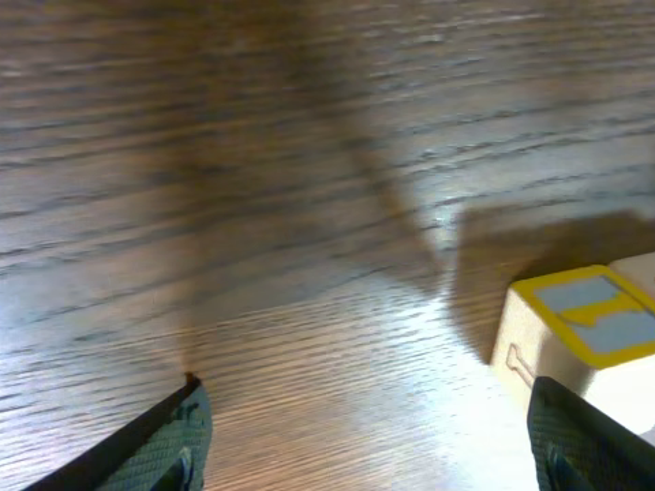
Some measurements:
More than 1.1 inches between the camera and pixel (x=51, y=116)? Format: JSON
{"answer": true}
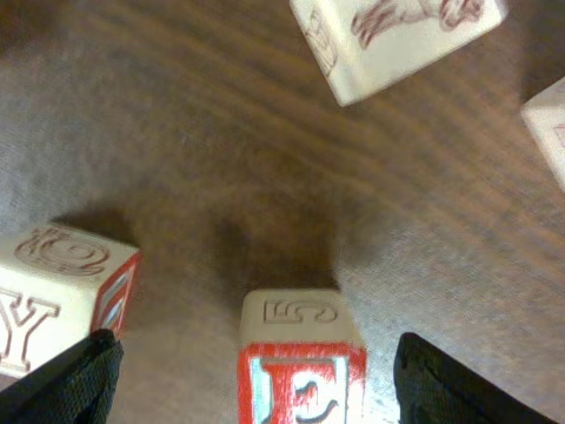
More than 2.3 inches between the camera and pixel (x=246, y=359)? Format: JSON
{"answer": true}
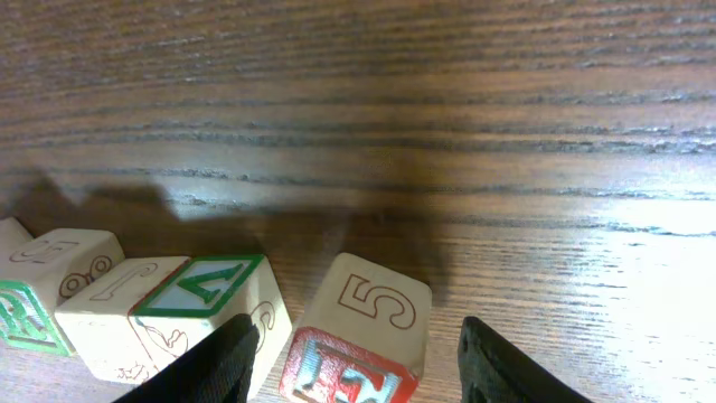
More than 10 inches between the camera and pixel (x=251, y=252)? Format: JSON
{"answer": false}
